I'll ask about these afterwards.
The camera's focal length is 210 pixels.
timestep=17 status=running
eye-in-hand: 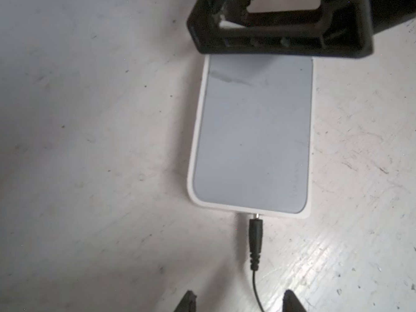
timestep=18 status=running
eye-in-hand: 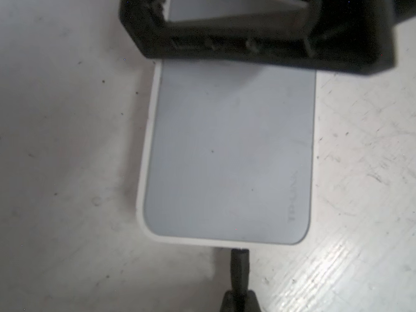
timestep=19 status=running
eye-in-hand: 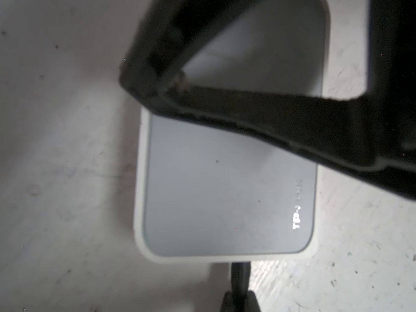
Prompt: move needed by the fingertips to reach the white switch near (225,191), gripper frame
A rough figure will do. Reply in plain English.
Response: Measured from the fingertips in the gripper frame, the white switch near (225,191) lies 4 millimeters left, 49 millimeters up and 8 millimeters forward.

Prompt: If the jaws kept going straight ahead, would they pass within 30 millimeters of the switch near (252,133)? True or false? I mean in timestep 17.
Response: false

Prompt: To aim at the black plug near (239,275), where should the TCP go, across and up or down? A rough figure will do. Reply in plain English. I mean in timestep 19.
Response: The sideways and vertical offset from the gripper's axis to the black plug near (239,275) is 2 millimeters right and 12 millimeters up.

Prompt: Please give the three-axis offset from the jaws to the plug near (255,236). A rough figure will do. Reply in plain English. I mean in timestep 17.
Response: Expressed in the hand's own frame, the displacement to the plug near (255,236) is 11 millimeters right, 6 millimeters up and 34 millimeters forward.

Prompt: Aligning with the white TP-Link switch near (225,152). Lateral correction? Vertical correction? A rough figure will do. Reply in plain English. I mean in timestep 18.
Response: Getting the TCP in line with the white TP-Link switch near (225,152) takes 5 millimeters left and 58 millimeters up.

